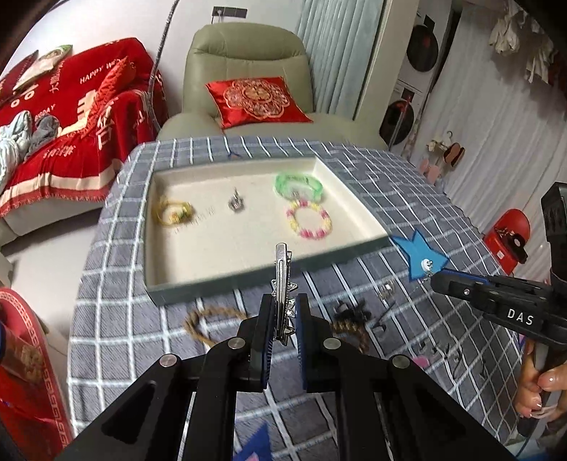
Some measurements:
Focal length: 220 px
Operator: What's the as-the-crow-flies distance from the silver hair clip @ x=282, y=285 to the spot at pixel x=435, y=358? Answer in inches. Digits only.
Robot: 8.4
Operator: So how far away from us is the silver hair clip @ x=282, y=285 in this picture? Answer in inches. Digits only.
Robot: 5.0
Operator: How far back from the lens is the spot at pixel x=311, y=434? Answer in inches. Digits only.
Robot: 4.8
Operator: Between the spot at pixel x=181, y=190 and the spot at pixel x=246, y=244, which is nearer the lens?
Robot: spot at pixel x=246, y=244
Operator: Who's closer to the camera, the spot at pixel x=105, y=300 or the spot at pixel x=366, y=111?
Robot: spot at pixel x=105, y=300
Operator: How far away from the viewer does the spot at pixel x=435, y=358 sit? Answer in inches. Digits only.
Robot: 7.0
